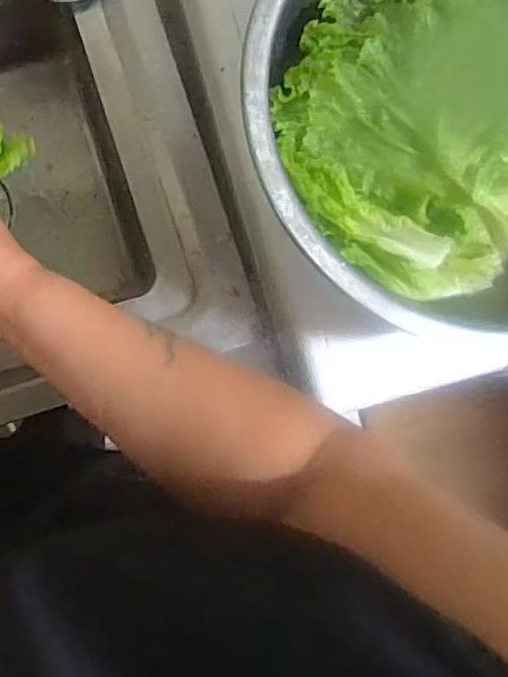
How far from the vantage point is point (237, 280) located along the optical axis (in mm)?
617

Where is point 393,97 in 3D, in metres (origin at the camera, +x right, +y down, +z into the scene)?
(0.109, -0.192, 0.522)

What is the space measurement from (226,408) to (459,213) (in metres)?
0.266

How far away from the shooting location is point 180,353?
0.400m

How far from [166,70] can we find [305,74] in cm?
16.2

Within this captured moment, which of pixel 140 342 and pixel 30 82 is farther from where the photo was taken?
pixel 30 82

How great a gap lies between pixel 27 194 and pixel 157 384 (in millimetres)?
461

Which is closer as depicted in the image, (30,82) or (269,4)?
(269,4)

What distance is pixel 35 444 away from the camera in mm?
645

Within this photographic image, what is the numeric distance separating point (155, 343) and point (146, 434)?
0.052 meters

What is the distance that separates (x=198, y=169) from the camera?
0.609 metres

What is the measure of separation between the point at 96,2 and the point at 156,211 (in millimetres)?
217

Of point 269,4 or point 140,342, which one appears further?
point 269,4

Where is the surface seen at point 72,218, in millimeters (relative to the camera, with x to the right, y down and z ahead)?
(-220, -144, 767)

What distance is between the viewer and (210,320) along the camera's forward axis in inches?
24.16

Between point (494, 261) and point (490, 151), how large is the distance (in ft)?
0.304

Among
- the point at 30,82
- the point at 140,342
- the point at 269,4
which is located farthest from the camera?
the point at 30,82

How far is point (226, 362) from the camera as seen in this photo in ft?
1.320

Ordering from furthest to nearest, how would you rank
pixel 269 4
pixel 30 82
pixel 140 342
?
pixel 30 82
pixel 269 4
pixel 140 342

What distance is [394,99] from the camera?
523 millimetres

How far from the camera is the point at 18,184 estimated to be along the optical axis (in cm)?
74.4

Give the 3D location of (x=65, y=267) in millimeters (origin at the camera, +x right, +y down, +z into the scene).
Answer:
(-228, -85, 774)

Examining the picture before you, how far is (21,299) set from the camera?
403 mm
